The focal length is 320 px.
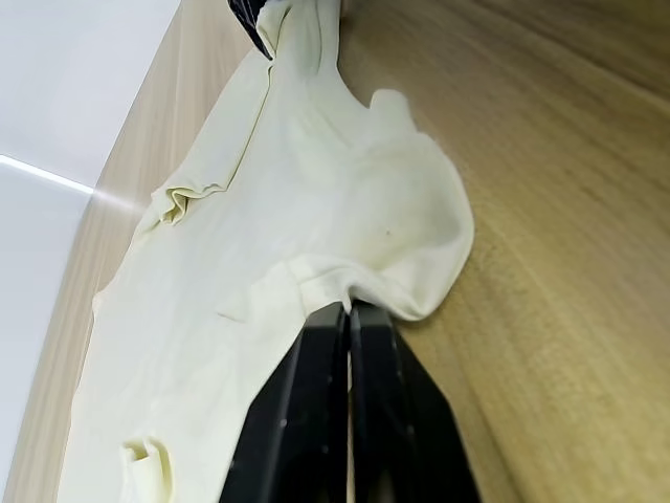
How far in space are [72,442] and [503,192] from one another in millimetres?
407

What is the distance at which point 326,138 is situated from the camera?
15.7 centimetres

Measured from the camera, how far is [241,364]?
148 millimetres

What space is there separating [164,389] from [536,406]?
19.7cm

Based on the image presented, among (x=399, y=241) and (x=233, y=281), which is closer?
(x=399, y=241)

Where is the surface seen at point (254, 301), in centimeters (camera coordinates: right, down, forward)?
(-4.0, 1.4, 15.2)

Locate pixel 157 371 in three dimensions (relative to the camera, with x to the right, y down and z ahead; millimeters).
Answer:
(-119, 65, 209)

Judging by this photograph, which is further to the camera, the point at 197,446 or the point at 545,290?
the point at 197,446

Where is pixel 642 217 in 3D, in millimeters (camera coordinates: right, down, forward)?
(76, -14, 79)

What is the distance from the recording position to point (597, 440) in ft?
0.240

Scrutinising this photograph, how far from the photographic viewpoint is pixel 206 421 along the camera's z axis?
0.519 feet

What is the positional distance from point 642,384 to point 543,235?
4.2 cm

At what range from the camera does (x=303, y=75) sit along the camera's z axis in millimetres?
191

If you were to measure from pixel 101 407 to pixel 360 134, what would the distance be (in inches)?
11.90

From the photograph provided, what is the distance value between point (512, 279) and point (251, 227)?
13.9 cm

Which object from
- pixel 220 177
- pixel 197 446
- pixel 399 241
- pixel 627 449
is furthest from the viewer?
pixel 220 177

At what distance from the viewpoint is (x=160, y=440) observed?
179 millimetres

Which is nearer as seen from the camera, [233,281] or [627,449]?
[627,449]

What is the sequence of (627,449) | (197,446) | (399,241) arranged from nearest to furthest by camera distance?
(627,449)
(399,241)
(197,446)

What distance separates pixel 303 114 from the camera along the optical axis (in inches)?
7.07

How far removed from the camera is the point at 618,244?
0.262ft

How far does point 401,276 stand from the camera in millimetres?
95
